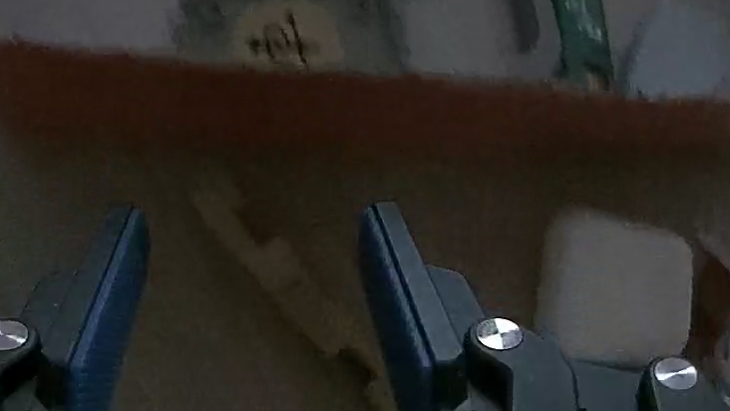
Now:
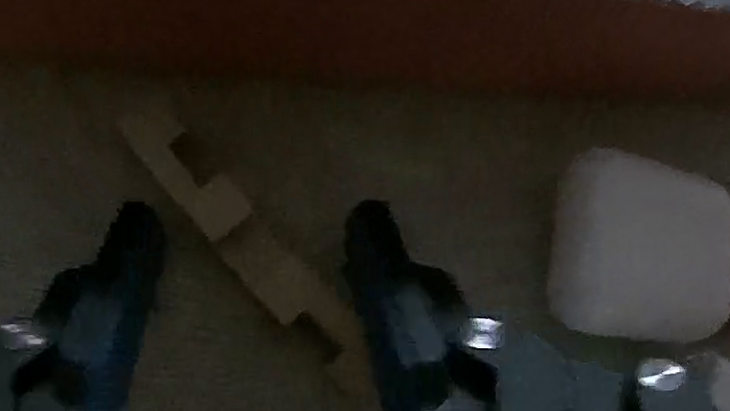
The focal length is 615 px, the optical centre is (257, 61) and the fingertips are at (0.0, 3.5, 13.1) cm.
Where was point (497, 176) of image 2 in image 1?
[493, 232]
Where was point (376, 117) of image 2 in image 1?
[396, 186]
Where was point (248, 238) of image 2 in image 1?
[299, 289]
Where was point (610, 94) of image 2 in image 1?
[589, 160]
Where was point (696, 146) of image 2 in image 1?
[662, 200]
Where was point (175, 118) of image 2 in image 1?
[238, 191]
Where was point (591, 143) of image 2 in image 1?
[572, 201]
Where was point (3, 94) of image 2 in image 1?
[78, 168]
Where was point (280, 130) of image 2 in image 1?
[318, 197]
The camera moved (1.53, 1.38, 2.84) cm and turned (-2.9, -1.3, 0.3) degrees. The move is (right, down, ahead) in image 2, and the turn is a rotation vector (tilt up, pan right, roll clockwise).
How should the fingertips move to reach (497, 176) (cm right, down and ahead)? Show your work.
In image 1: (493, 232)
Lens distortion: too large to triangulate
Estimated depth ≈ 13.8 cm
Right of the camera ≈ 5.7 cm
Down from the camera ≈ 2.7 cm
From the fingertips = (right, down, depth) - fingertips = (5.7, 2.7, 13.8) - (0.0, 3.5, 13.1) = (5.7, -0.8, 0.7) cm
Between the fingers? no
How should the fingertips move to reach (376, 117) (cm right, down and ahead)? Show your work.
In image 1: (396, 186)
Lens distortion: too large to triangulate
Estimated depth ≈ 14.2 cm
Right of the camera = (x - centre x) * depth / focal length = (376 - 257) * 14.2 / 615 = 2.7 cm
Down from the camera = (y - centre y) * depth / focal length = (117 - 61) * 14.2 / 615 = 1.3 cm
From the fingertips = (right, down, depth) - fingertips = (2.7, 1.3, 14.2) - (0.0, 3.5, 13.1) = (2.7, -2.2, 1.1) cm
Between the fingers? no
